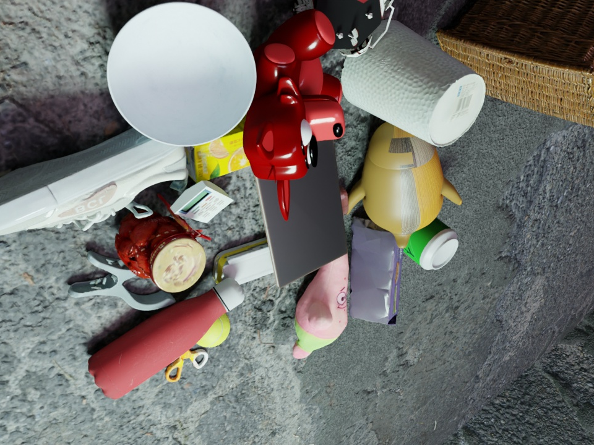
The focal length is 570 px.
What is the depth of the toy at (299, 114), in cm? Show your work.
Opposite edges: (289, 18), (288, 219)
Actual span parallel to the image plane ≈ 23.1 cm
Span in the image = √((289 − 288)² + (219 − 18)²) = 201 px
Depth = focal length × actual span / span in the image = 570 × 23.1 / 201 = 65.5 cm
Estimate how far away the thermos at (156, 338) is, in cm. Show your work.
Opposite edges: (95, 385), (242, 287)
Actual span parallel to the image plane ≈ 25.7 cm
Span in the image = √((242 − 95)² + (385 − 287)²) = 177 px
Depth = focal length × actual span / span in the image = 570 × 25.7 / 177 = 82.8 cm
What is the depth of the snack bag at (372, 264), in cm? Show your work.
Opposite edges: (369, 220), (365, 320)
Actual span parallel to the image plane ≈ 18.3 cm
Span in the image = √((369 − 365)² + (320 − 220)²) = 100 px
Depth = focal length × actual span / span in the image = 570 × 18.3 / 100 = 104.3 cm
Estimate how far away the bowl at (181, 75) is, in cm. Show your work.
Opposite edges: (107, 74), (255, 74)
Actual span parallel to the image plane ≈ 15.4 cm
Span in the image = 255 − 107 = 148 px
Depth = focal length × actual span / span in the image = 570 × 15.4 / 148 = 59.3 cm
